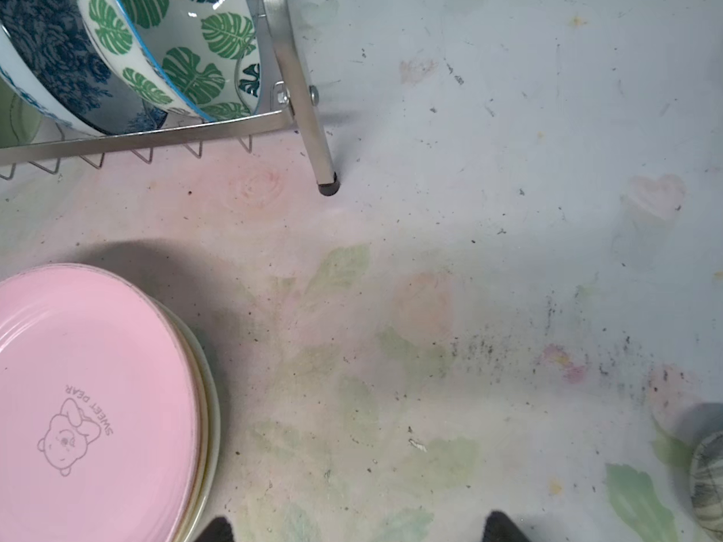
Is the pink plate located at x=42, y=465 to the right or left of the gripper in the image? Left.
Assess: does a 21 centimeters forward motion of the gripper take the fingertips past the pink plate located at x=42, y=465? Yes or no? Yes.
